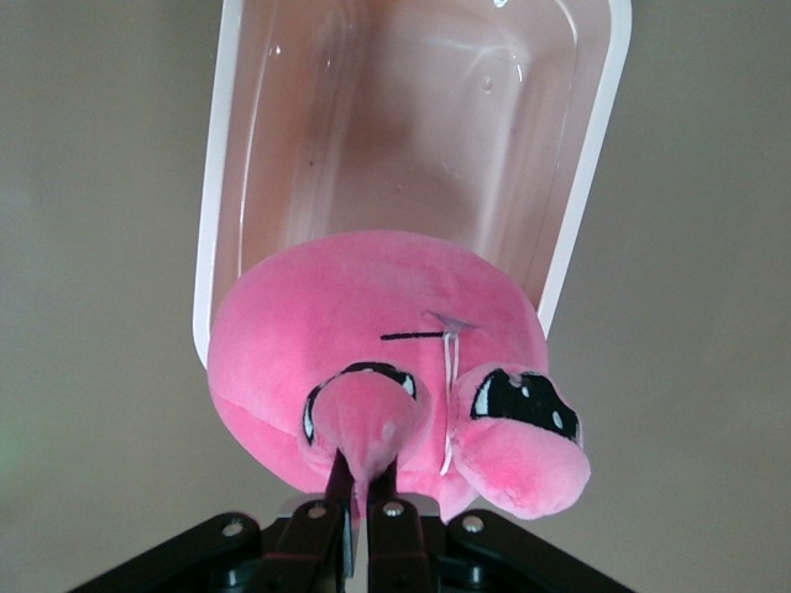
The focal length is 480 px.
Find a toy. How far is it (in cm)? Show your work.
Position in the image: (380, 346)
Edge pixels: (211, 333), (564, 402)
Size in pixels = sqrt((564 - 211)^2 + (402 - 333)^2) = 360 px
Real size: about 15.1 cm
Depth = focal length * real size / size in pixels = 480 * 15.1 / 360 = 20.1 cm
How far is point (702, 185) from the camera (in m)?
0.427
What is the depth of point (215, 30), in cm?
40.4
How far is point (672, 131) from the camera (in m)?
0.416
